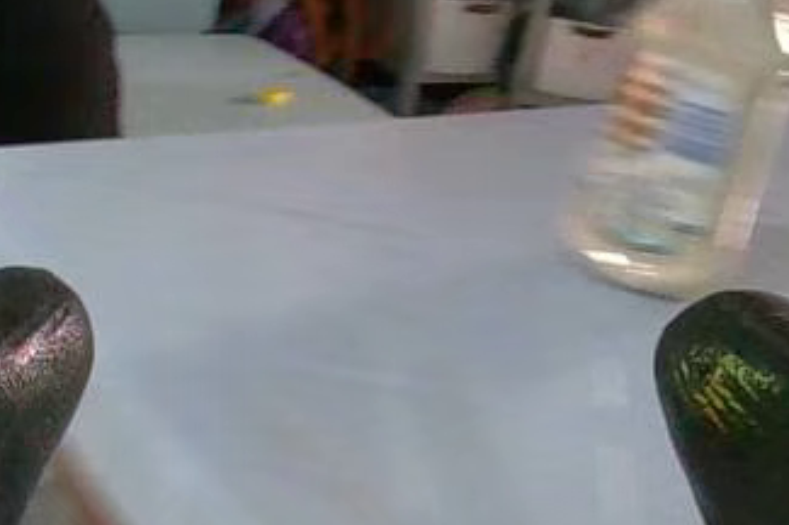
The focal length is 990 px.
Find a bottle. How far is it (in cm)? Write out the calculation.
Pixel: (661, 217)
Opposite edges: (629, 67), (782, 123)
Apparent size = sqrt((782 - 629)**2 + (123 - 67)**2) = 163 px
Actual size ~ 5.4 cm
Distance from the camera = focal length * actual size / apparent size = 990 * 5.4 / 163 = 32.8 cm
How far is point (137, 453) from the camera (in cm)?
24.9
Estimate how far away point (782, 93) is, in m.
0.325
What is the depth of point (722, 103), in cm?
32.8
